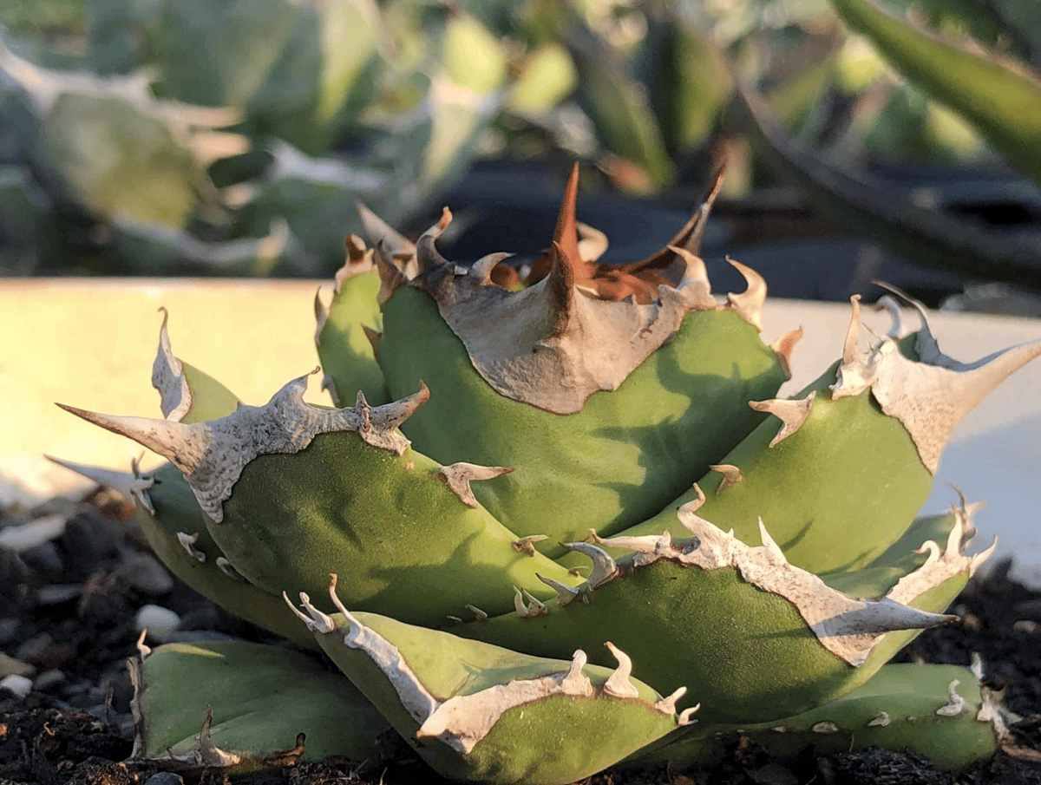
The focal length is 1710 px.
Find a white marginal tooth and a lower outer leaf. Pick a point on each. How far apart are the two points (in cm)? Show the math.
White marginal tooth: at (749, 296), depth ≈ 18.8 cm
Lower outer leaf: at (864, 722), depth ≈ 18.3 cm
Offset across the image ≈ 4.8 cm
Depth offset = 18.8 - 18.3 = 0.5 cm
Distance = √(offset across the image² + depth offset²) = √(4.8² + 0.5²) = 4.8 cm
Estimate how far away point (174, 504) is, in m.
0.188
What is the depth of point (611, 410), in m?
0.180
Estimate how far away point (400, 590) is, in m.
0.170
